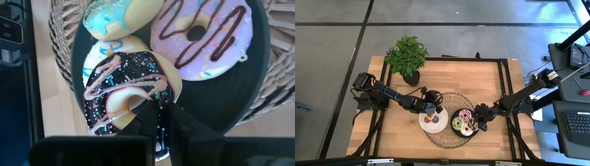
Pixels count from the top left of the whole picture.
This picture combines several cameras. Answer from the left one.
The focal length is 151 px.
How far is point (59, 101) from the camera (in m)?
0.234
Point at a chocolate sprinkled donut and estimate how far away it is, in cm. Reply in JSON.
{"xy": [124, 78], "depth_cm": 10.1}
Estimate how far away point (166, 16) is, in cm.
13.0
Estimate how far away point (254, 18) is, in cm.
11.0
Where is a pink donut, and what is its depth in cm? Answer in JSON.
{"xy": [203, 32], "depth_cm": 12.1}
